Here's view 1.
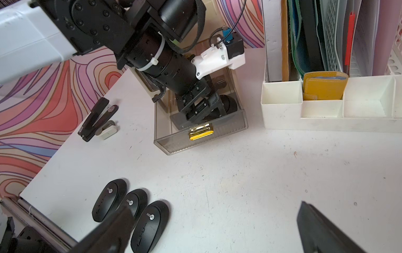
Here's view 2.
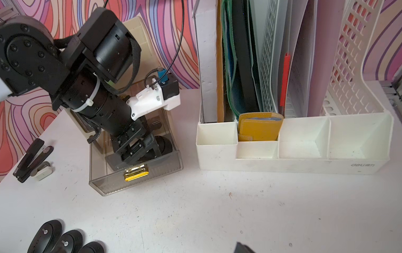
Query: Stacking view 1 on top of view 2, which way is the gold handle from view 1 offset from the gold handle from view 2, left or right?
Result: Right.
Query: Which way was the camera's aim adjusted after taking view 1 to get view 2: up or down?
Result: Up.
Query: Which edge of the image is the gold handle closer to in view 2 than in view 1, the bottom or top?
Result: Bottom.
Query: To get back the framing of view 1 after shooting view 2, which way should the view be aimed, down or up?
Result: Down.
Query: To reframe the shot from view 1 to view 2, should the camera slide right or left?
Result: Right.
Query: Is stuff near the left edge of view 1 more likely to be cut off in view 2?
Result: Yes.
